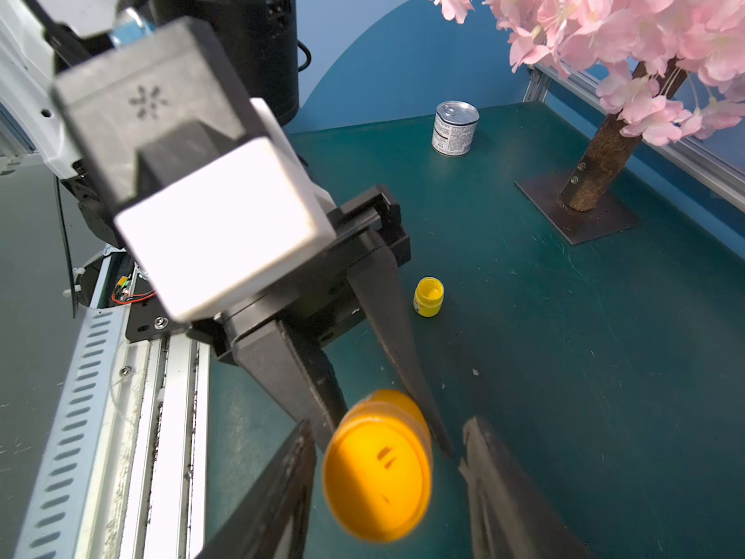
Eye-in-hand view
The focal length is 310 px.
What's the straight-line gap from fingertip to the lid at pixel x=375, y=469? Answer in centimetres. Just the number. 0.8
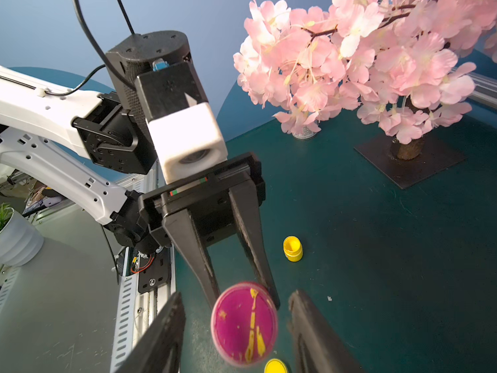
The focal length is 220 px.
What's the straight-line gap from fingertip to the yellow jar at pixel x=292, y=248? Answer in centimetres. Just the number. 33.8
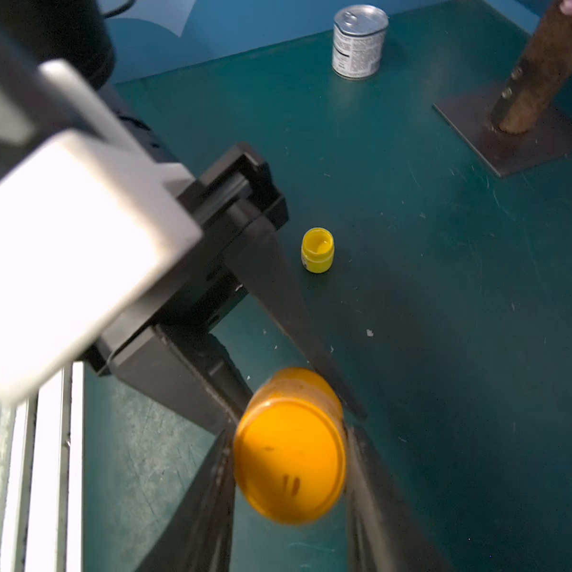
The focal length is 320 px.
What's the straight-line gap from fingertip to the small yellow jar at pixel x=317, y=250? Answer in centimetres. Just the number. 23.7
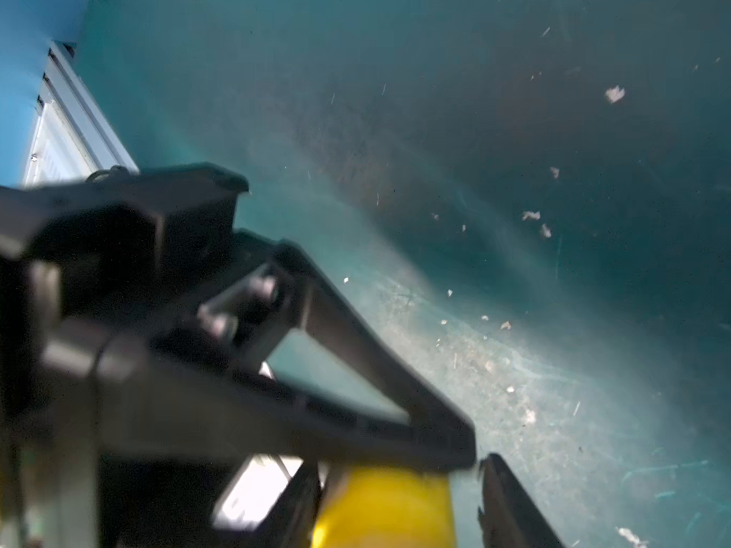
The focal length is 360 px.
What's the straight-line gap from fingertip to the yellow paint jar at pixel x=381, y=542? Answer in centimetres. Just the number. 2.3
